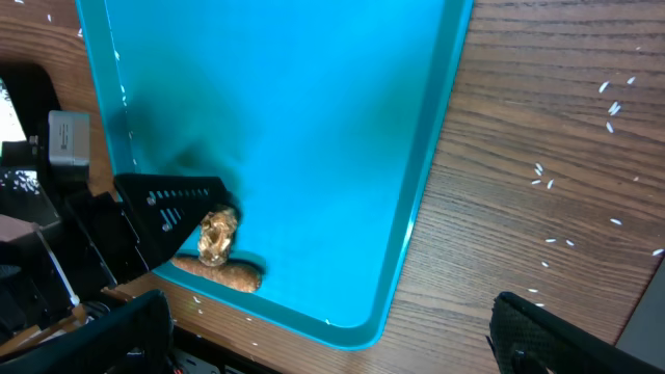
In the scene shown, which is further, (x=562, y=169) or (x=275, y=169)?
(x=275, y=169)

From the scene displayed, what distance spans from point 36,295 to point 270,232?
172mm

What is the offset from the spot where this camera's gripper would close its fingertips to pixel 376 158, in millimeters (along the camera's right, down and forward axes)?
(35, -55, 158)

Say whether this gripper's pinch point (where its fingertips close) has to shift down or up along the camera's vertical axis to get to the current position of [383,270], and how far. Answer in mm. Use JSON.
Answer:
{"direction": "down", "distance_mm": 38}

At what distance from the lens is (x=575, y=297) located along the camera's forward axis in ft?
0.80

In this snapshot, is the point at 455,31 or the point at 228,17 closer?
the point at 455,31

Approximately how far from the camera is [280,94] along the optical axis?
26.0 centimetres

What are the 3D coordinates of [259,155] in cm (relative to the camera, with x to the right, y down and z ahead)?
(-6.0, -2.6, 29.0)

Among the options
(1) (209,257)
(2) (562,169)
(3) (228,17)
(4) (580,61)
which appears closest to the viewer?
(4) (580,61)

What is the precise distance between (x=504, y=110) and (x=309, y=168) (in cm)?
14.7

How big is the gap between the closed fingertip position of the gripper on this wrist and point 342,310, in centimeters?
25.4

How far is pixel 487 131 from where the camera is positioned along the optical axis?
0.22m

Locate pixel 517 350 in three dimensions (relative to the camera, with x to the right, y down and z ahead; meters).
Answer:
(0.046, 0.041, 0.082)

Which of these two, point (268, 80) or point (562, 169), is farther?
point (268, 80)

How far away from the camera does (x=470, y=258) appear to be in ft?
0.86

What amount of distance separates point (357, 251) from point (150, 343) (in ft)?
0.73

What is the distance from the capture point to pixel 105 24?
28.7 centimetres

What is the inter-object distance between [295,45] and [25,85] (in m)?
0.29

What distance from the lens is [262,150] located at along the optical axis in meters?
0.29

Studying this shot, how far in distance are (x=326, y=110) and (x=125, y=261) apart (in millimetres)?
183

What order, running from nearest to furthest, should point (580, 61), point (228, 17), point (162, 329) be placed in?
1. point (162, 329)
2. point (580, 61)
3. point (228, 17)

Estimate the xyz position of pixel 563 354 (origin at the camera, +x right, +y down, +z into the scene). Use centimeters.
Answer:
(4.7, 3.4, 6.7)

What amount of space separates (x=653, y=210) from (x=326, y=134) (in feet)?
0.70

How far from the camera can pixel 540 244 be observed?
9.37 inches

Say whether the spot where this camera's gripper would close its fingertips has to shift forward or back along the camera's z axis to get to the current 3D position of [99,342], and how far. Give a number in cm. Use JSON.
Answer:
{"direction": "back", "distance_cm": 2.8}

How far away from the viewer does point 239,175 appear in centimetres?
30.7

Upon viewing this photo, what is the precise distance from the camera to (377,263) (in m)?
0.29
